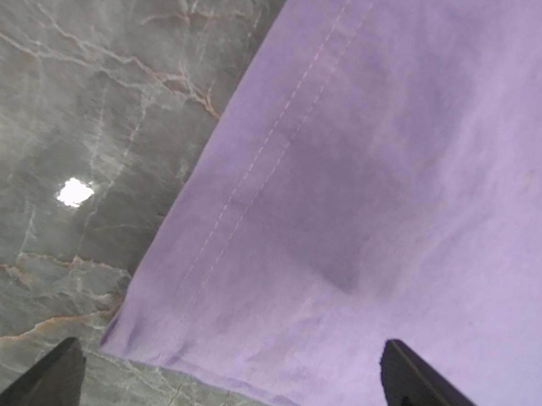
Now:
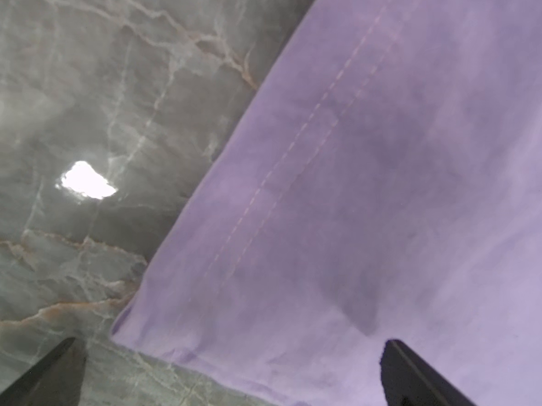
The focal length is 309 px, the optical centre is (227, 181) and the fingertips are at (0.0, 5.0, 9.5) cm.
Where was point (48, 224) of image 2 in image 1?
[40, 247]
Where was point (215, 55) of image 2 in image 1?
[181, 92]
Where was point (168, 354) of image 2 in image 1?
[154, 358]
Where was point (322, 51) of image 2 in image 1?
[271, 85]
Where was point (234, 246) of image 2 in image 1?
[207, 257]
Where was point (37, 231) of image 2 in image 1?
[31, 254]
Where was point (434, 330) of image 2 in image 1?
[396, 322]
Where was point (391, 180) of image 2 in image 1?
[341, 191]
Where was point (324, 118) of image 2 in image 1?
[278, 142]
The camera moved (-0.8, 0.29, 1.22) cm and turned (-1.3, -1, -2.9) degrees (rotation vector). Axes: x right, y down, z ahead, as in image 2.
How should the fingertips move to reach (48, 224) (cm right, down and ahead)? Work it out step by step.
In image 1: (40, 247)
Lens distortion: small
Without the rotation = (40, 247) rotated by (1.3, 1, 2.9) degrees = (45, 230)
Parallax in y = 230 - 224 = 6 px, too small to triangulate
Estimated depth: about 8.7 cm
Right of the camera = (x - centre x) * depth / focal length = (48 - 227) * 8.7 / 309 = -5.0 cm
Down from the camera = (y - centre y) * depth / focal length = (224 - 181) * 8.7 / 309 = 1.2 cm
From the fingertips = (right, down, depth) - fingertips = (-5.0, 1.2, 8.7) - (0.0, 5.0, 9.5) = (-5.0, -3.8, -0.8) cm
Between the fingers? no
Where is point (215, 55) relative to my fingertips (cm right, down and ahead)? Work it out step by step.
In image 1: (181, 92)
Lens distortion: small
Without the rotation = (181, 92) rotated by (1.3, 1, 2.9) degrees = (191, 82)
Parallax in y = 82 - 55 = 27 px
Pixels from centre = 82 - 181 = -99 px
Depth = (focal length * move down - pixels from centre * move ahead) / parallax = (309 * 0.29 - (-99) * 1.22) / 27 = (89.61 - (-120.78)) / 27 = 210.39 / 27 = 7.8 cm
Right of the camera: about -0.3 cm
Down from the camera: about -3.0 cm
From the fingertips = (right, down, depth) - fingertips = (-0.3, -3.0, 7.8) - (0.0, 5.0, 9.5) = (-0.3, -8.0, -1.7) cm
Between the fingers? no
